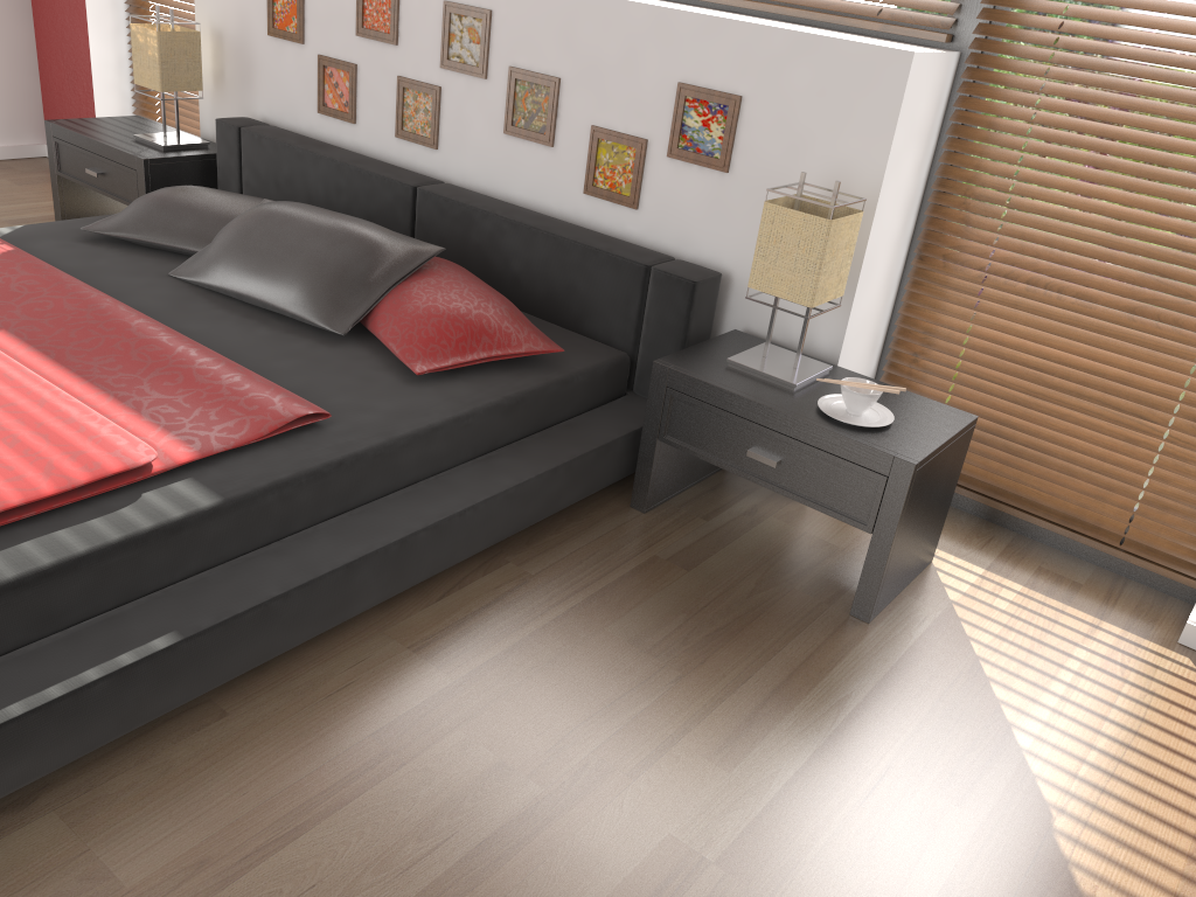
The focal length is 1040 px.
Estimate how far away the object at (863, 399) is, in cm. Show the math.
Endpoints: (841, 394), (882, 394)
True size ≈ 9.4 cm
Size in the image = 882 - 841 = 41 px
Distance from the camera = focal length · true size / size in the image = 1040 · 9.4 / 41 = 238.4 cm
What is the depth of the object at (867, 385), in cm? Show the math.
Endpoints: (819, 379), (906, 390)
True size ≈ 20.5 cm
Size in the image = √((906 - 819)² + (390 - 379)²) = 88 px
Distance from the camera = focal length · true size / size in the image = 1040 · 20.5 / 88 = 242.3 cm
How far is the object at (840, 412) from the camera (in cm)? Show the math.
Endpoints: (817, 403), (893, 421)
True size ≈ 18.4 cm
Size in the image = √((893 - 817)² + (421 - 403)²) = 78 px
Distance from the camera = focal length · true size / size in the image = 1040 · 18.4 / 78 = 245.3 cm
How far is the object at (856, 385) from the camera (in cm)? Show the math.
Endpoints: (820, 378), (903, 392)
True size ≈ 19.4 cm
Size in the image = √((903 - 820)² + (392 - 378)²) = 84 px
Distance from the camera = focal length · true size / size in the image = 1040 · 19.4 / 84 = 240.2 cm
